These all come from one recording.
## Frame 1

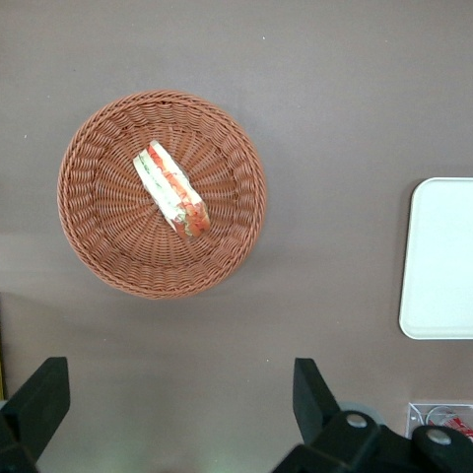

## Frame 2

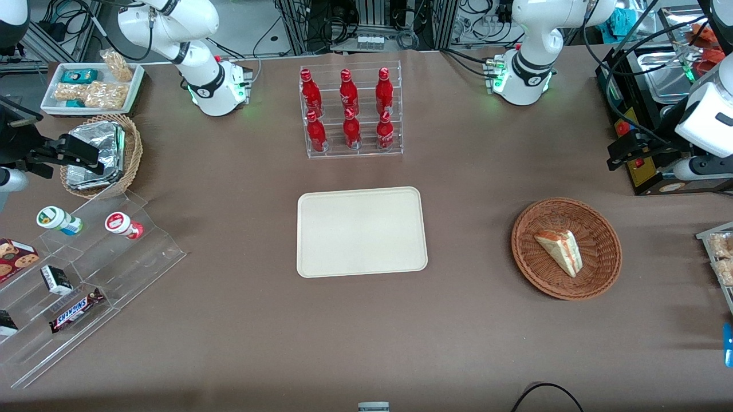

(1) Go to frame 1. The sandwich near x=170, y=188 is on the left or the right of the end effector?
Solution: left
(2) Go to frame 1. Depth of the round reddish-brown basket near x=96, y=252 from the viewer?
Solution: 0.569 meters
